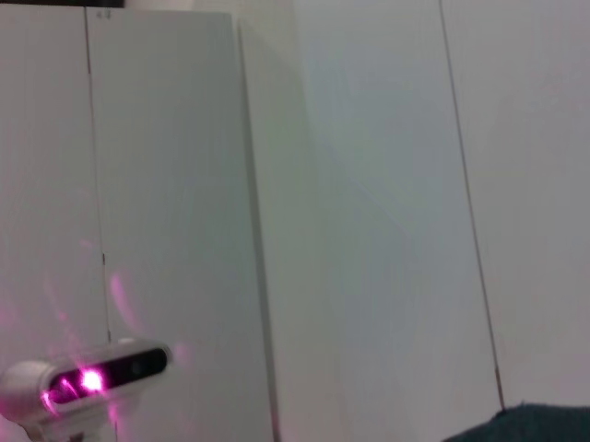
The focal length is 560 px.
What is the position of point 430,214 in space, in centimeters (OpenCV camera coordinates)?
(16.9, -1.2, 73.5)

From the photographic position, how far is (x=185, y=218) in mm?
1393

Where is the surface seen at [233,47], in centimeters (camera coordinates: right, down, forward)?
(-17.7, -46.0, 146.2)

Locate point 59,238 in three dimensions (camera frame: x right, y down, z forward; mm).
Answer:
(-566, 36, 1316)

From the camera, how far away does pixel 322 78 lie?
0.990 m

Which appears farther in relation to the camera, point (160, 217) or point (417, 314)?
point (160, 217)

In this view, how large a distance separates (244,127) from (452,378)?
36.32 inches

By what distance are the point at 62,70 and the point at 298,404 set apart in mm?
964

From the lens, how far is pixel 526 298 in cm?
59.6

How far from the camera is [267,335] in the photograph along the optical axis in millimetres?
1412

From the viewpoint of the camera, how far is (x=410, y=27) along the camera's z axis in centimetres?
74.0

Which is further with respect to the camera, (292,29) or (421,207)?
(292,29)

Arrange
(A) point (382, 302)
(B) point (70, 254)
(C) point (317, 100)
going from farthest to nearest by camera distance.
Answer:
(B) point (70, 254) → (C) point (317, 100) → (A) point (382, 302)

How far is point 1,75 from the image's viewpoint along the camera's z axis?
131.4 cm

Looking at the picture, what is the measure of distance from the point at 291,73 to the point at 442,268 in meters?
0.583

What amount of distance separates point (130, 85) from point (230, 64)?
256 millimetres

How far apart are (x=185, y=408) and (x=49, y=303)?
0.405 m

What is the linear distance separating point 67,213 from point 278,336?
0.579 meters

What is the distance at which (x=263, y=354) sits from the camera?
4.634ft

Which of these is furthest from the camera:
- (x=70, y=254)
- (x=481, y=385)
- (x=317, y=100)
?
(x=70, y=254)

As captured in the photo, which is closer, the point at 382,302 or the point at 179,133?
the point at 382,302

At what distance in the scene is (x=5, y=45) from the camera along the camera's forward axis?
1322mm

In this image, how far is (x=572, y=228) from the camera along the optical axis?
0.538 meters
